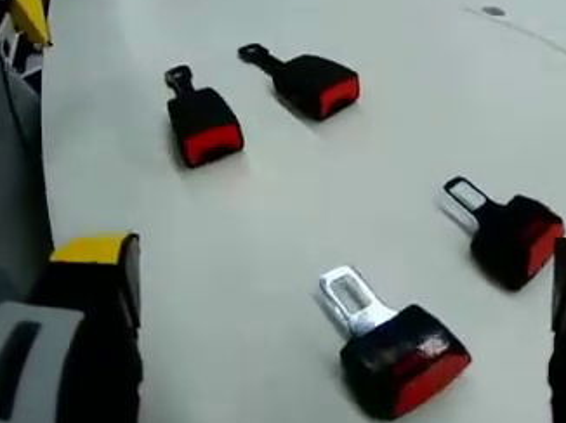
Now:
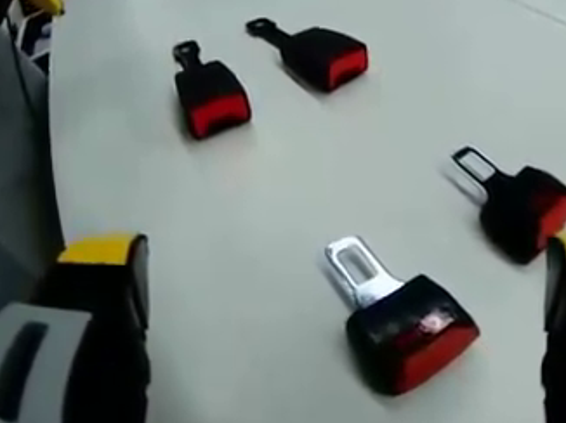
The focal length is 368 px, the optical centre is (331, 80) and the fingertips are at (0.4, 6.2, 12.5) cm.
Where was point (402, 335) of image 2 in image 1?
[398, 361]
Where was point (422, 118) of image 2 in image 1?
[413, 147]
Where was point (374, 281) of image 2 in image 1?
[367, 310]
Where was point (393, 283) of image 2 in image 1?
[386, 312]
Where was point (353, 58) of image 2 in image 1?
[344, 86]
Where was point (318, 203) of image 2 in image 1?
[311, 232]
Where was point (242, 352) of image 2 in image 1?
[238, 378]
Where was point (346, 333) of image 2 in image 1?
[341, 361]
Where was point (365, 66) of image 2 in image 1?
[356, 95]
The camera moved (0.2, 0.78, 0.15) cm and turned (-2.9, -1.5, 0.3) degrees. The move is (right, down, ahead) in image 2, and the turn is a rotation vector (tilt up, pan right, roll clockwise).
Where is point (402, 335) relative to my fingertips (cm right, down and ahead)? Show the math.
In image 1: (398, 361)
Lens distortion: too large to triangulate
Depth ~ 12.2 cm
Right of the camera ~ 2.9 cm
Down from the camera ~ 10.5 cm
From the fingertips = (right, down, depth) - fingertips = (2.9, 10.5, 12.2) - (0.4, 6.2, 12.5) = (2.5, 4.3, -0.3) cm
Between the fingers? no
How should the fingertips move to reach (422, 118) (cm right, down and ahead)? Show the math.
In image 1: (413, 147)
Lens distortion: small
Corrected for the turn = (413, 147) rotated by (2.9, 1.5, -0.3) degrees = (423, 128)
Disparity in y = 128 - 118 = 10 px
Pixels from centre = 128 - 80 = 48 px
Depth = (focal length * move down - pixels from centre * move ahead) / disparity = (368 * 0.78 - 48 * 0.15) / 10 = (287.04 - 7.2) / 10 = 279.84 / 10 = 28.0 cm
Right of the camera ~ 7.1 cm
Down from the camera ~ 3.0 cm
From the fingertips = (right, down, depth) - fingertips = (7.1, 3.0, 28.0) - (0.4, 6.2, 12.5) = (6.7, -3.2, 15.5) cm
Between the fingers? no
